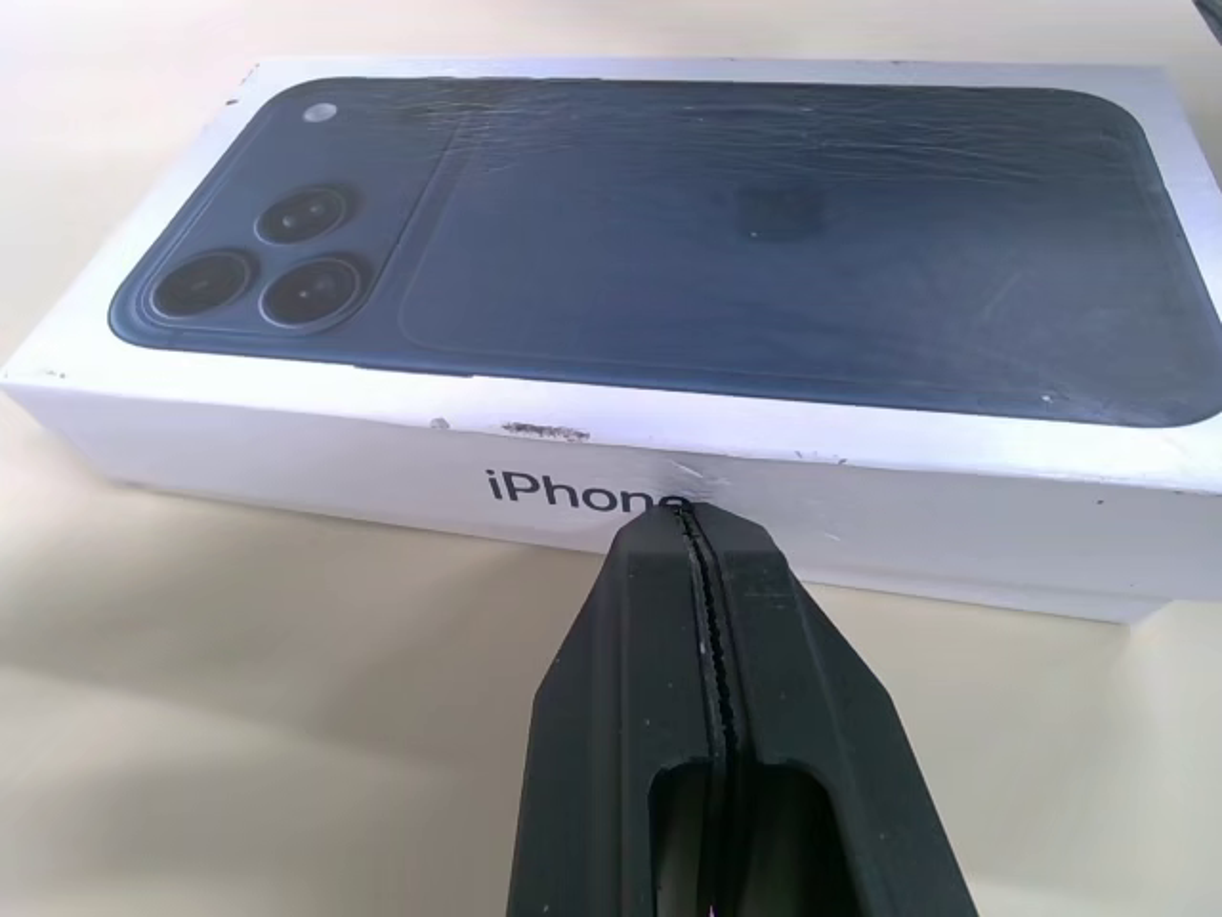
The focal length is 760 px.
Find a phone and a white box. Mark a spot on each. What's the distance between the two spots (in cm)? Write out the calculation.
Phone: pixel (961, 249), depth ≈ 10.6 cm
White box: pixel (1089, 516), depth ≈ 9.0 cm
Offset in the image plane ≈ 3.8 cm
Depth offset = 10.6 - 9.0 = 1.6 cm
Total distance = √(offset in the image plane² + depth offset²) = √(3.8² + 1.6²) = 4.1 cm
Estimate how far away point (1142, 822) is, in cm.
10.5
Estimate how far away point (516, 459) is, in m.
0.098
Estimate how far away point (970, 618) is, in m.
0.119
